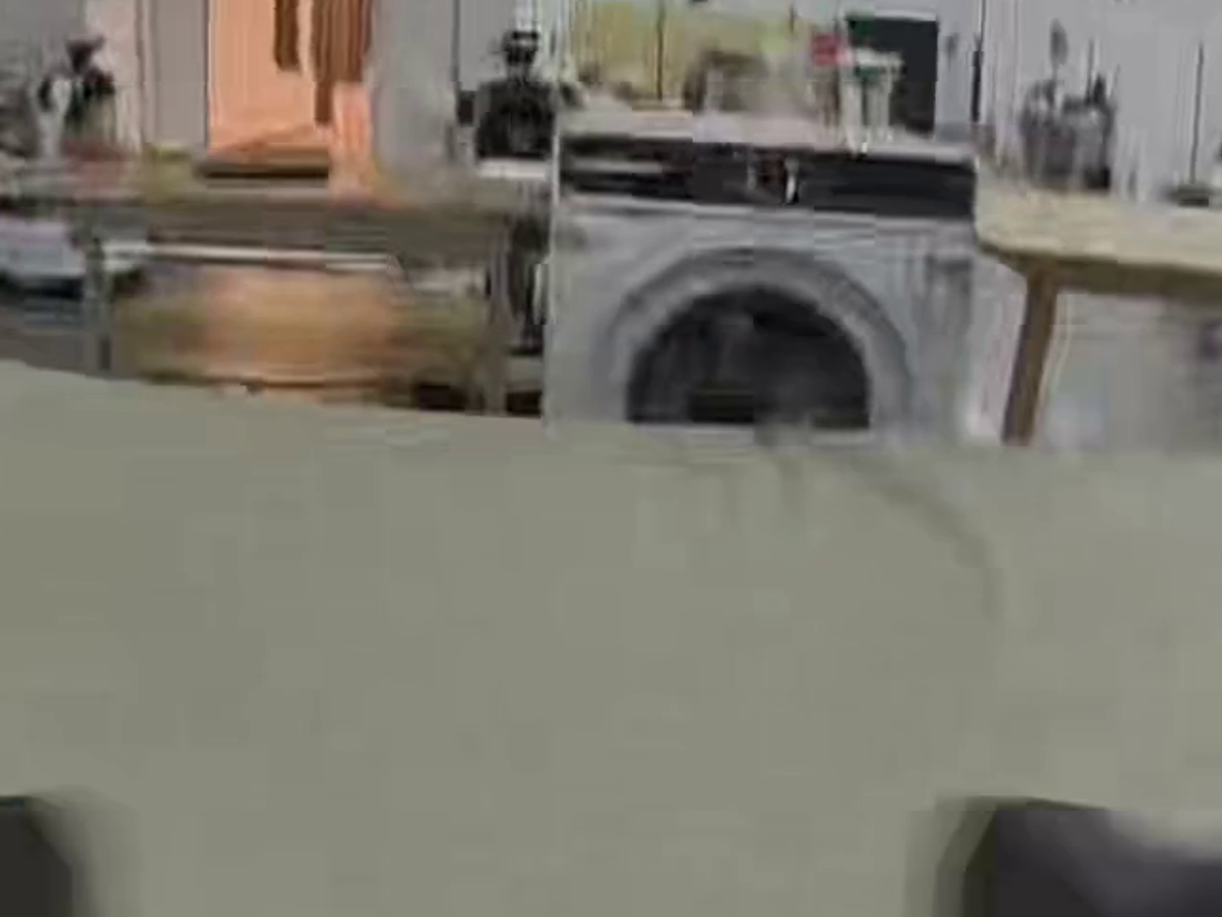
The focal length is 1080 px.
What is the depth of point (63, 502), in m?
0.832
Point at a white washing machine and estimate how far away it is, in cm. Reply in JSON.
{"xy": [744, 268], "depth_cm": 141.5}
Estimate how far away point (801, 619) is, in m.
0.691
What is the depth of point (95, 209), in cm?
163.4
